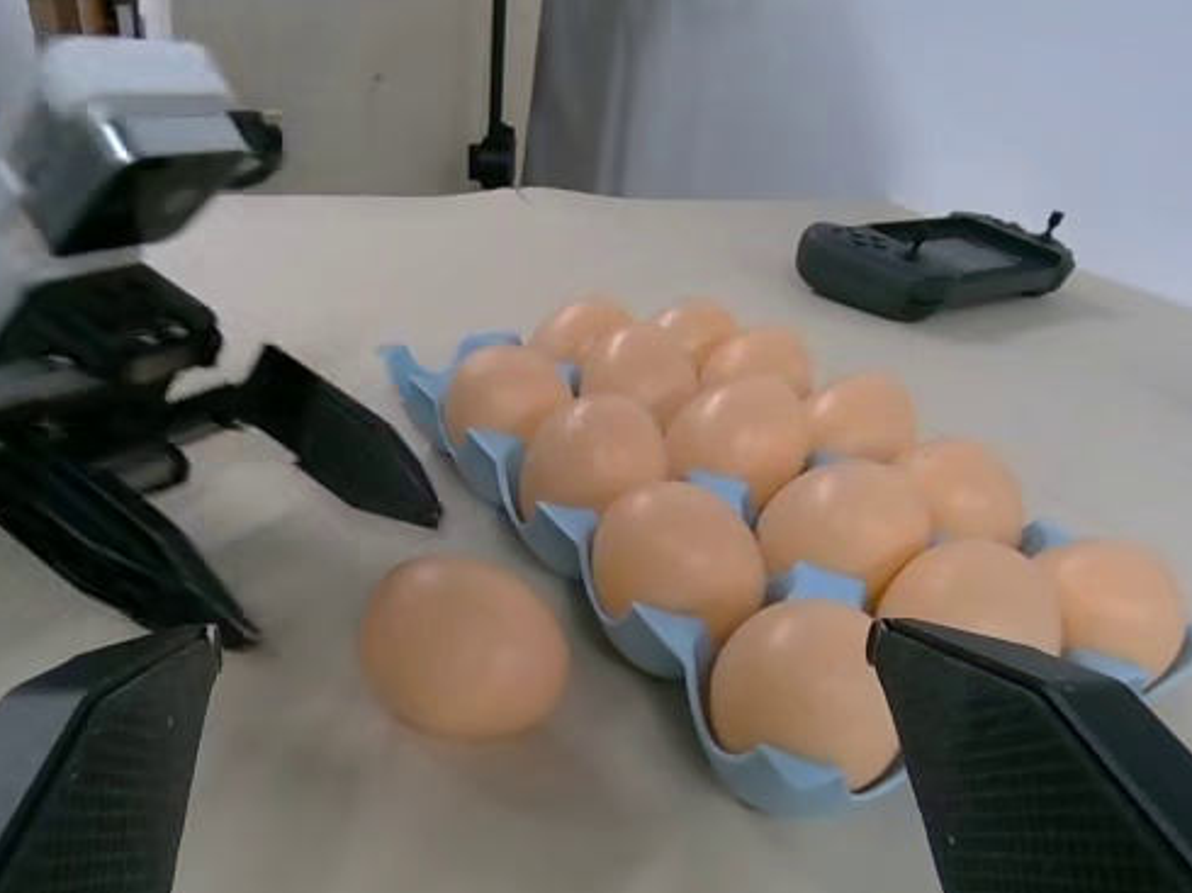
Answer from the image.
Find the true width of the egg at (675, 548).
4.2 cm
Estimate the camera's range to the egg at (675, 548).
22.8 cm
